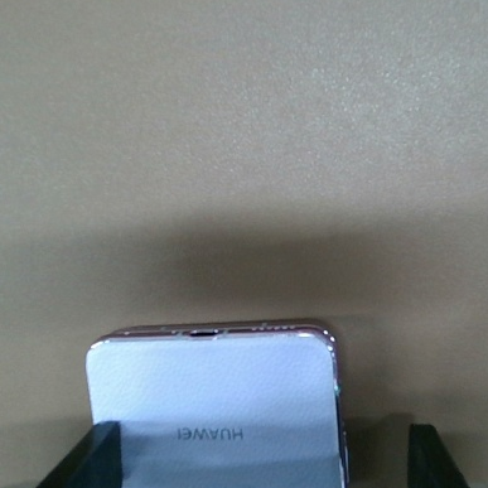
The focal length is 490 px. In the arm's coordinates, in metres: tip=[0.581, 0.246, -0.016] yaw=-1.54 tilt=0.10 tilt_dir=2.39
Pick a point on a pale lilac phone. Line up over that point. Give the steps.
Pale lilac phone: at (214, 428)
Where the gripper would land: (265, 434)
Gap right in the picture ≈ -0.012 m
Gap up in the picture ≈ 0.014 m
Picture right, in the arm's axes = (cos(yaw), sin(yaw)) = (cos(-1.54), sin(-1.54)) = (0.031, -1.000)
Picture up, in the arm's axes = (-sin(yaw), cos(yaw)) = (1.000, 0.031)
Move = gap right × picture right + gap up × picture up = -0.012 × (0.031, -1.000) + 0.014 × (1.000, 0.031) = (0.014, 0.012) m
New position = tip + move = (0.581, 0.246) + (0.014, 0.012) = (0.595, 0.258) m
Length of the move = √(0.014² + 0.012²) = 0.018 m
Lined up before the move (within 0.02 m)? 0.018 < 0.02, so yes
